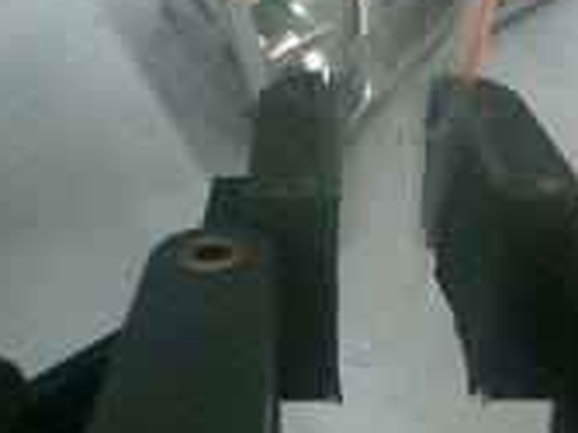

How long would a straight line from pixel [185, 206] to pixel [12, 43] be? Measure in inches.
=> About 4.9 inches, straight-line.
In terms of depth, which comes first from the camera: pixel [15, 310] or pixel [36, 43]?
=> Pixel [15, 310] is in front.
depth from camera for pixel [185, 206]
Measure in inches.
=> 9.7 inches or so.
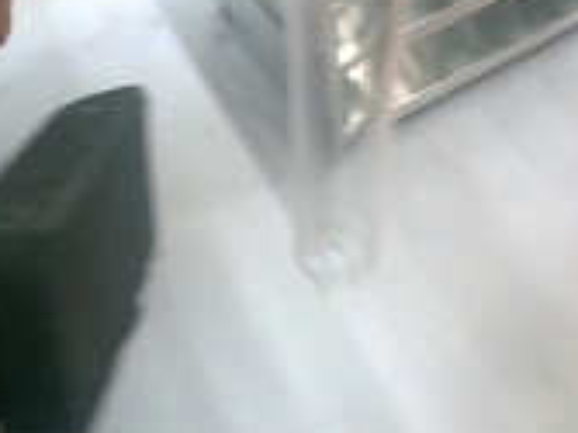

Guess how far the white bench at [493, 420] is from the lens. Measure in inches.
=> Its depth is about 7.6 inches.
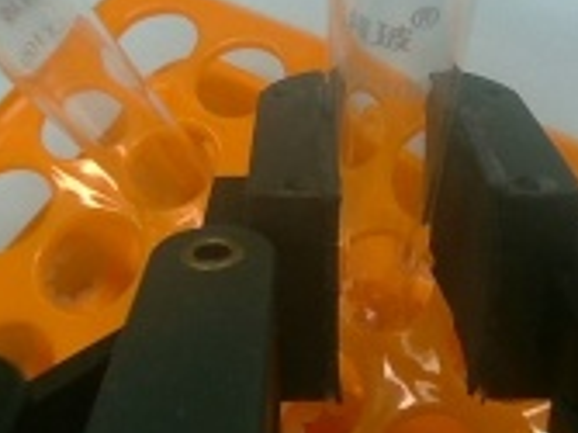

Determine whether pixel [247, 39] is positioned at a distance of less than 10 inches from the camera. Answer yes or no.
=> yes
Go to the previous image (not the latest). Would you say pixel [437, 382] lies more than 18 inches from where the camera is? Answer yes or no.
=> no
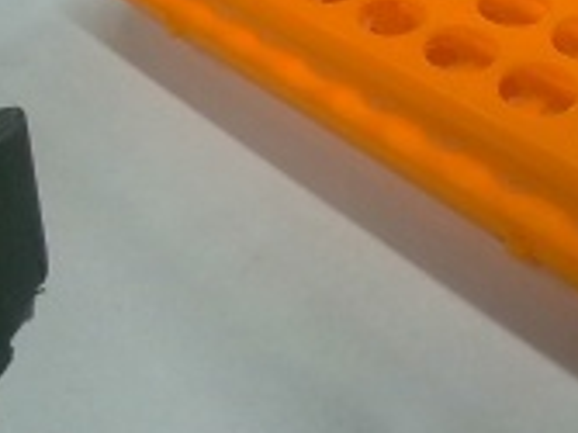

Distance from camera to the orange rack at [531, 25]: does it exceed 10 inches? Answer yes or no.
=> no
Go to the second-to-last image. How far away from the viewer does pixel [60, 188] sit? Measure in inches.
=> 5.6 inches or so.
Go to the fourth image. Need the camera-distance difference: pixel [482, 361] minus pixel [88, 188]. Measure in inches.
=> About -2.0 inches.
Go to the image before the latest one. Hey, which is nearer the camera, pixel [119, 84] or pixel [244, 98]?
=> Pixel [119, 84] is closest.
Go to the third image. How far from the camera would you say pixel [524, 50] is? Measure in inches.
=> 7.9 inches.
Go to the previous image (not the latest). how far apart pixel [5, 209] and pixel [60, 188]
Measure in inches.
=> Somewhere around 0.5 inches.
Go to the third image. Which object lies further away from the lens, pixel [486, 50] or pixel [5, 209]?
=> It's pixel [486, 50].
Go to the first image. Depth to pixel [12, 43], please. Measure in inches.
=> 12.2 inches from the camera.
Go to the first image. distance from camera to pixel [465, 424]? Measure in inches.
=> It's 7.5 inches away.
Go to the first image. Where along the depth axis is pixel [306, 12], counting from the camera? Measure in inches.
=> About 8.8 inches from the camera.
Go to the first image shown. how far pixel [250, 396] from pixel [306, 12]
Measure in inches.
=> Close to 7.2 inches.
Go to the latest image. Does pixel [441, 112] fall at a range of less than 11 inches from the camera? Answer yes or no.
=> yes
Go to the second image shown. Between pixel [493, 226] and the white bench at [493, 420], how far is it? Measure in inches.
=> My estimate is 2.3 inches.
